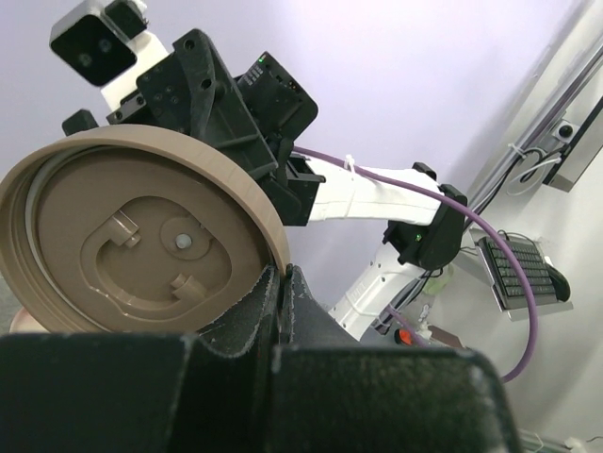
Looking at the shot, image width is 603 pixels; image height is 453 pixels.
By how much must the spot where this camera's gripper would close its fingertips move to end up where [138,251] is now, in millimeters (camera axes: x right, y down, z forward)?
(-62, -8, 5)

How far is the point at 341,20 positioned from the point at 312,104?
0.418 m

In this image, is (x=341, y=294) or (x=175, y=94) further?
(x=341, y=294)

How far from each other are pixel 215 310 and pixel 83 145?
8.4 cm

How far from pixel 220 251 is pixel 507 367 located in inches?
56.46

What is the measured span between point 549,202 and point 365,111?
56.6 centimetres

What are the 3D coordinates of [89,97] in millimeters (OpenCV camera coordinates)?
(-394, -246, 685)

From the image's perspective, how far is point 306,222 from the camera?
39.6 centimetres

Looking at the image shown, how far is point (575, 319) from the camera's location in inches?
46.04

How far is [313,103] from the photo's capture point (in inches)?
13.39

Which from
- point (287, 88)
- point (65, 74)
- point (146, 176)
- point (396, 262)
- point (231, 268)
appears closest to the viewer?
point (146, 176)

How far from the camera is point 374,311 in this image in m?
0.566

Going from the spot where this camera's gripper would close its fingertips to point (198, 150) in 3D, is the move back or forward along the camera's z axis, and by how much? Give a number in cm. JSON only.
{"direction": "back", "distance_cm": 2.2}

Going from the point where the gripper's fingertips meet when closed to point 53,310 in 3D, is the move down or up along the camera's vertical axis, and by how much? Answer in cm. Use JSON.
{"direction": "down", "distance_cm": 1.8}

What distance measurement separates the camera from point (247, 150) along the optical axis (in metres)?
0.244

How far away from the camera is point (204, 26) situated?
25.31 inches

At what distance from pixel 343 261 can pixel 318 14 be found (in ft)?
1.764

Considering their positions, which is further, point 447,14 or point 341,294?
point 341,294

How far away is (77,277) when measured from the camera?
158mm

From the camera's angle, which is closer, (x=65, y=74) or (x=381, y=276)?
(x=381, y=276)

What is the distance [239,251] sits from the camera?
14.9 cm

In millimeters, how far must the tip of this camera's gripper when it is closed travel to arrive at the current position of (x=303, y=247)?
734

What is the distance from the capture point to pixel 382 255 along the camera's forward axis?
0.541 meters

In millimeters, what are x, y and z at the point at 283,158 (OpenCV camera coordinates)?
(-16, -67, 349)

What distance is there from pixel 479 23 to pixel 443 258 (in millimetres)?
490

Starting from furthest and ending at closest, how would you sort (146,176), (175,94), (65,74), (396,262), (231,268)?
(65,74)
(396,262)
(175,94)
(231,268)
(146,176)

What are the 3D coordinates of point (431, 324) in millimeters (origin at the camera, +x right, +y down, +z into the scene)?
(406, 293, 1133)
